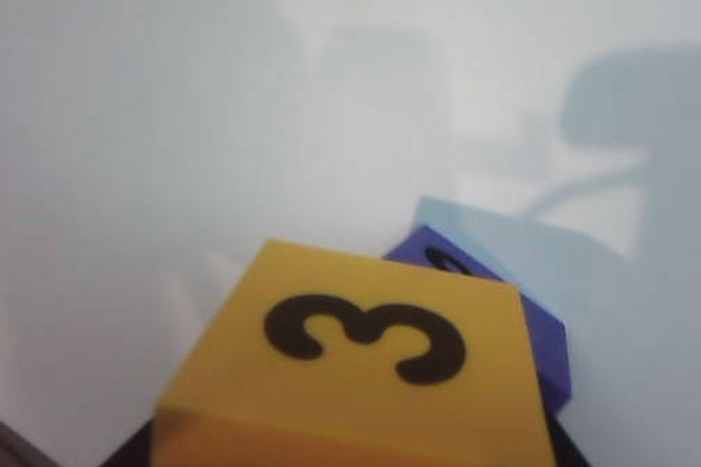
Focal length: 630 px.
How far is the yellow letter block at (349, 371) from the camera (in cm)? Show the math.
True size ≈ 5.1 cm
Endpoints: (178, 371), (534, 371)
Size in pixels = 534 − 178 = 356 px
Distance from the camera = focal length × true size ÷ size in pixels = 630 × 5.1 ÷ 356 = 9.0 cm
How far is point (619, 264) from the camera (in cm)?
17.5
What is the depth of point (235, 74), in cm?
19.4
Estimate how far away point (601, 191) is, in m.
0.175
